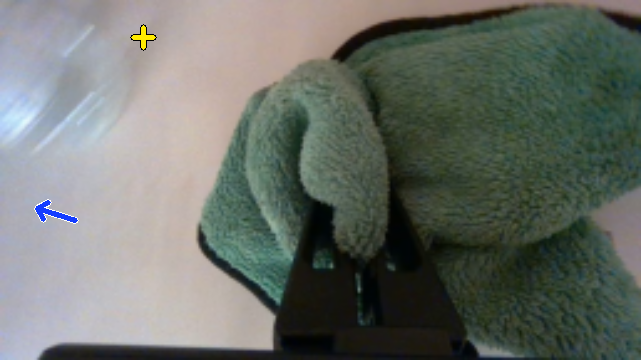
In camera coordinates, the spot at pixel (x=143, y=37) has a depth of 19.2 centimeters.
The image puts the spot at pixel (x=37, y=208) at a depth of 22.6 centimeters.
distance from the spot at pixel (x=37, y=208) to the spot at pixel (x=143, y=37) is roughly 14.4 centimeters
